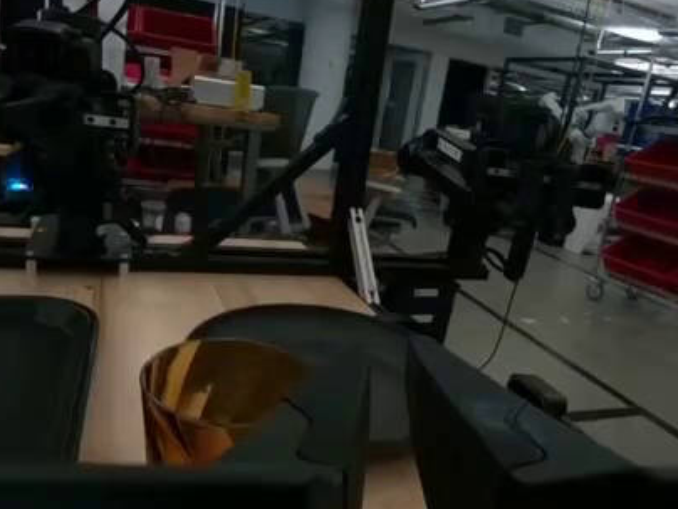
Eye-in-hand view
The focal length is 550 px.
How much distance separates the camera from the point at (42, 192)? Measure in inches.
26.6

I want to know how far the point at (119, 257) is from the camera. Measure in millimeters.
700

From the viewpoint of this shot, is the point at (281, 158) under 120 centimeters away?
no

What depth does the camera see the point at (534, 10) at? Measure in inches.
190.0

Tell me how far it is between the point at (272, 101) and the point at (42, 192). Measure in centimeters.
178.3

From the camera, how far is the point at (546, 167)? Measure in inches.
27.4

